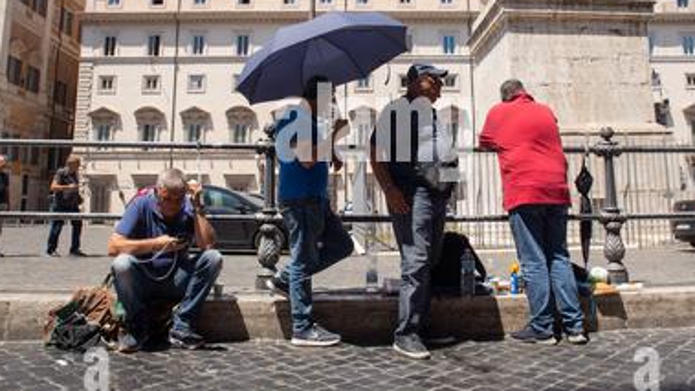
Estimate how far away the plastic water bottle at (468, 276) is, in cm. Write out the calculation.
Endpoints: (468, 251), (468, 296)
Real span ≈ 35.0 cm
Apparent span = 296 - 251 = 45 px
Focal length ≈ 550 px
Distance = focal length * real span / apparent span = 550 * 35.0 / 45 = 427.8 cm
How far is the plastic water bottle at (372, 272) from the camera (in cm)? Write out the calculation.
Endpoints: (372, 248), (372, 291)
Real span ≈ 37.6 cm
Apparent span = 291 - 248 = 43 px
Distance = focal length * real span / apparent span = 550 * 37.6 / 43 = 480.9 cm
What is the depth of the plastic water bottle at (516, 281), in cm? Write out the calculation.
Endpoints: (516, 263), (516, 294)
Real span ≈ 25.0 cm
Apparent span = 294 - 263 = 31 px
Distance = focal length * real span / apparent span = 550 * 25.0 / 31 = 443.5 cm
